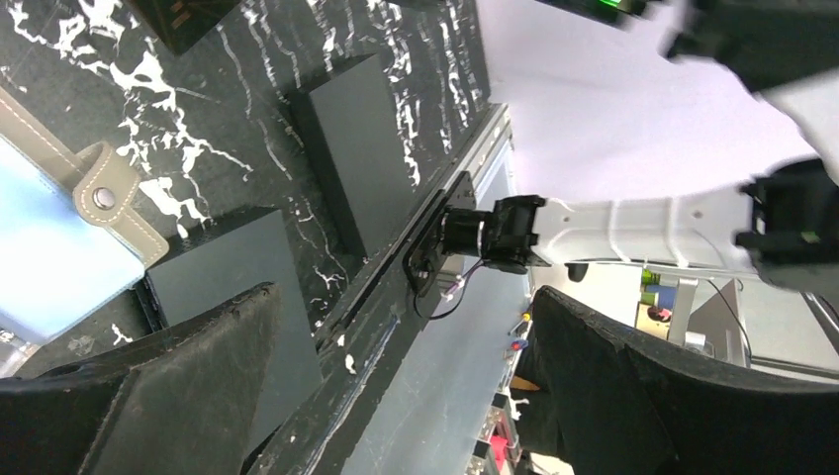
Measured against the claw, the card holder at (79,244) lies left.
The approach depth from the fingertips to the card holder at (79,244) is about 4.1 centimeters.
